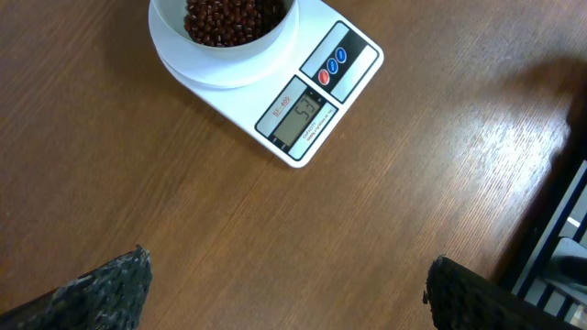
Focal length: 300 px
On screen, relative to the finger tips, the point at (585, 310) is lower.
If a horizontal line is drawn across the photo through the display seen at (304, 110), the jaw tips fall below it.
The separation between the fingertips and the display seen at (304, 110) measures 218 mm.
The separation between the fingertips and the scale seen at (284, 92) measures 224 mm.
